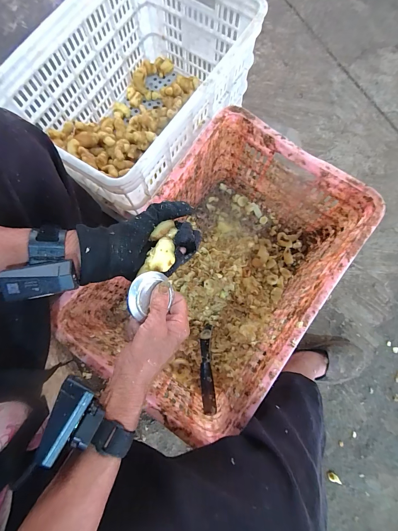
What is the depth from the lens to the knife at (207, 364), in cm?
55.0
